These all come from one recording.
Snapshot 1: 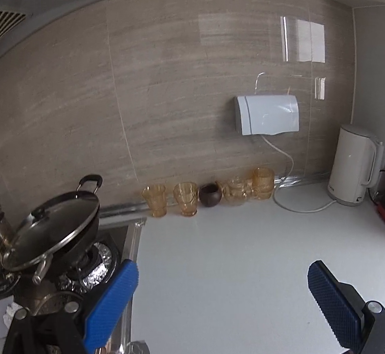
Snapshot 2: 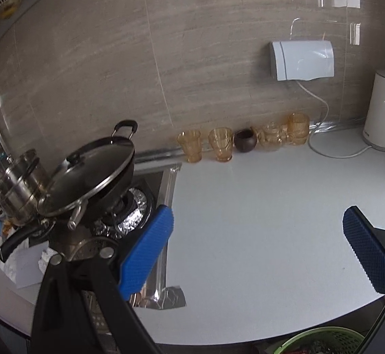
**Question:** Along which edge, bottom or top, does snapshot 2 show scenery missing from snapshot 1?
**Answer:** bottom

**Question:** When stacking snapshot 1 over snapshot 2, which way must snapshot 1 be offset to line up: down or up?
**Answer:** up

